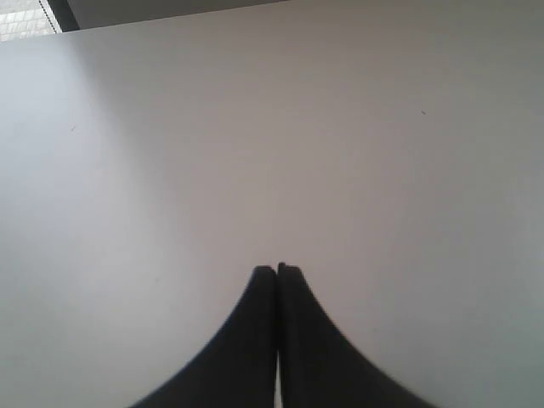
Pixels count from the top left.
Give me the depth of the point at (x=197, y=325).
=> 26.6 centimeters.
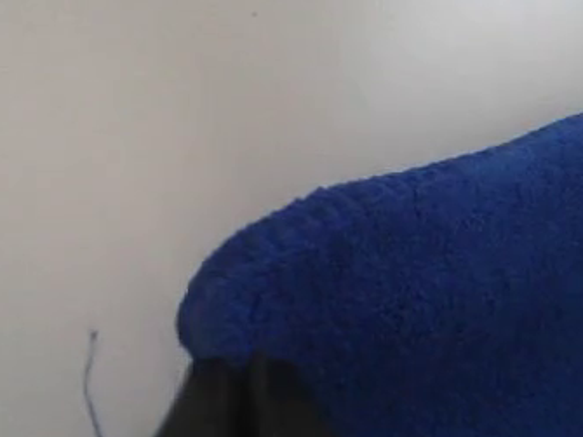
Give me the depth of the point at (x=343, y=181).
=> 18.5 centimeters.
